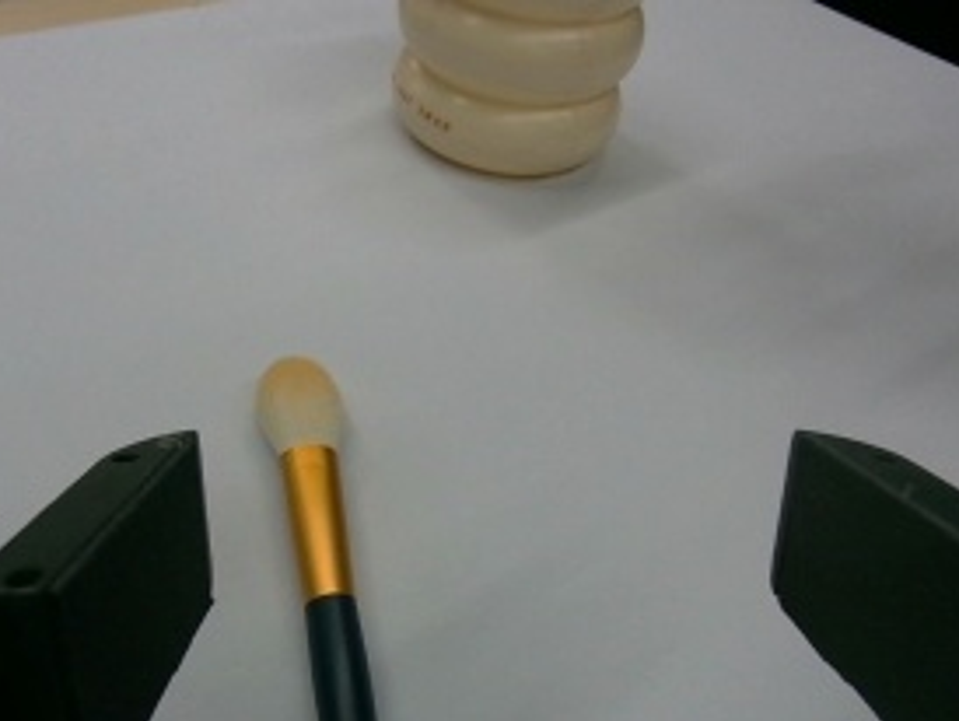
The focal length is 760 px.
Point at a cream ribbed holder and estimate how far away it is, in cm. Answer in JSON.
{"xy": [512, 64], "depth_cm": 28.8}
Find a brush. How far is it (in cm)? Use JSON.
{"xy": [295, 393], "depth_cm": 21.8}
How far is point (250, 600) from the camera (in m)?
0.189
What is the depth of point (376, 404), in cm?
23.8
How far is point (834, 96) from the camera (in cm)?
44.2
